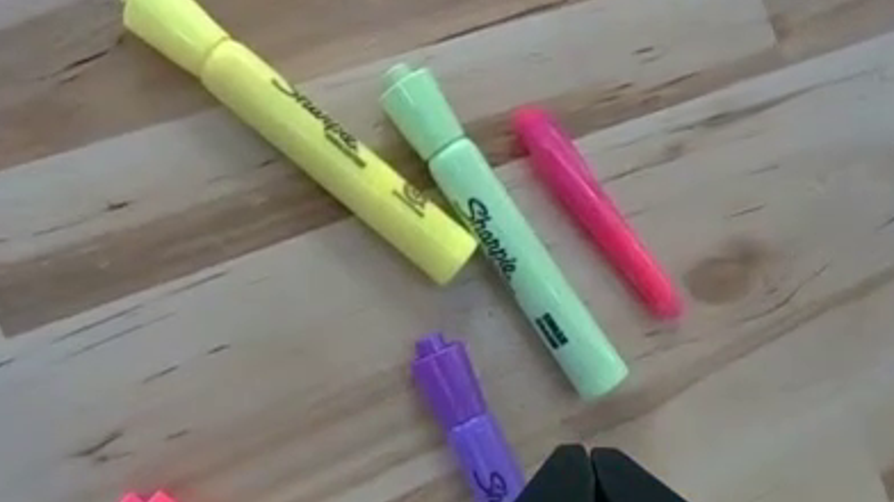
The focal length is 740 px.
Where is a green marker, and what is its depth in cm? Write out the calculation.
Location: (416, 103)
Endpoints: (393, 70), (607, 390)
Size in the image = sqrt((607 - 393)**2 + (390 - 70)**2) = 385 px
Physical size ~ 12.0 cm
Depth = focal length * physical size / size in the image = 740 * 12.0 / 385 = 23.1 cm
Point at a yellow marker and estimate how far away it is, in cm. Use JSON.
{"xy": [167, 19], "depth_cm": 20.2}
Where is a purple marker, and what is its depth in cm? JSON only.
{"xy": [445, 377], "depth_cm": 22.9}
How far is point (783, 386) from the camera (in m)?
0.283
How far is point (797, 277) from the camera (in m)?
0.283
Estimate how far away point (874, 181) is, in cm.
29.3
